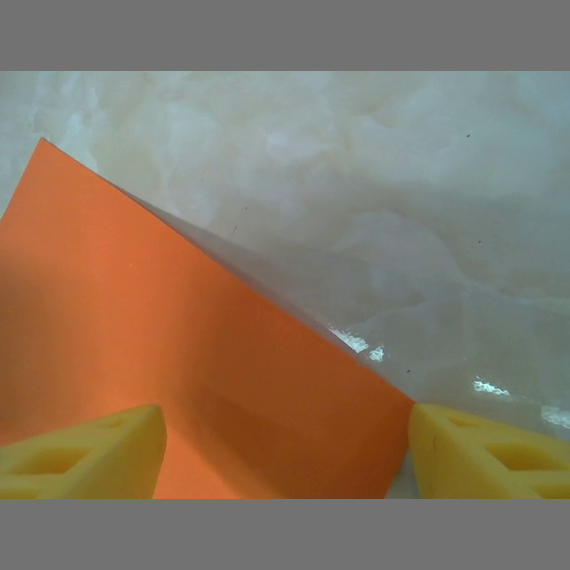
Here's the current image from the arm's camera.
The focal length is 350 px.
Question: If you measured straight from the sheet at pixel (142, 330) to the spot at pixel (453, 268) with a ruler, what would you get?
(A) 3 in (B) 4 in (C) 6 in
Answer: (B)

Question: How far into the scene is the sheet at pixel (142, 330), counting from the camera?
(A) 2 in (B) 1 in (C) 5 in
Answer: (C)

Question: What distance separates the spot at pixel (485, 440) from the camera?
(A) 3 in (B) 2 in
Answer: (A)

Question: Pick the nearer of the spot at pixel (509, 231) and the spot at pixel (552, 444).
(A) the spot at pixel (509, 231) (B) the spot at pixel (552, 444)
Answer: (B)

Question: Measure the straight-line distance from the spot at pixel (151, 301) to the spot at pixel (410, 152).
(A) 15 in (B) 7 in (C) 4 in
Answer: (C)

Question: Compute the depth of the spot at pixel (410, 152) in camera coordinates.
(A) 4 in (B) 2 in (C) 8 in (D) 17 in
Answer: (A)

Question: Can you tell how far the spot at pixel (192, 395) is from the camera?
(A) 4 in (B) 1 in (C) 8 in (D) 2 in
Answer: (A)

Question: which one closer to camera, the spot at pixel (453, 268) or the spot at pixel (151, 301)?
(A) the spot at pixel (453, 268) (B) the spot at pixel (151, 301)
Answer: (A)

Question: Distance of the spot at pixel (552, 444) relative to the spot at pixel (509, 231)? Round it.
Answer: 2 in

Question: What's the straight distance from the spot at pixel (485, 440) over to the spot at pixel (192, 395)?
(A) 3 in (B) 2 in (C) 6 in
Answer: (A)

